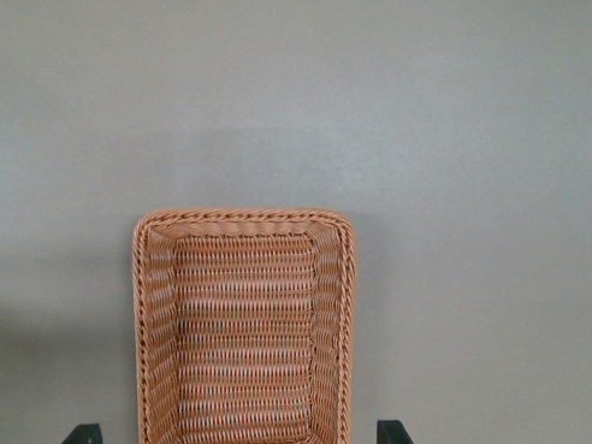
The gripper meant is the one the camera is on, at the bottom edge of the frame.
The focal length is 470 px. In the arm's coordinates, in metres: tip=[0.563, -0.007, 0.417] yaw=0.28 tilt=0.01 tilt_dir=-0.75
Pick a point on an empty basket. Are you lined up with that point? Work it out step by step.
Empty basket: pixel (244, 353)
Where the gripper would land: (257, 268)
Offset right in the image ≈ -0.018 m
Offset up in the image ≈ -0.106 m
Image right, in the arm's axes = (cos(yaw), sin(yaw)) = (cos(0.28), sin(0.28)) = (0.961, 0.276)
Image up, in the arm's axes = (-sin(yaw), cos(yaw)) = (-0.276, 0.961)
Move = offset right * image right + offset up * image up = -0.018 * (0.961, 0.276) + (-0.106) * (-0.276, 0.961) = (0.012, -0.107) m
Goal = tip + move = (0.563, -0.007) + (0.012, -0.107) = (0.575, -0.114) m
Length of the move = sqrt(0.012^2 + (-0.107)^2) = 0.108 m
Lined up (within 0.02 m)? 0.108 >= 0.02, so no
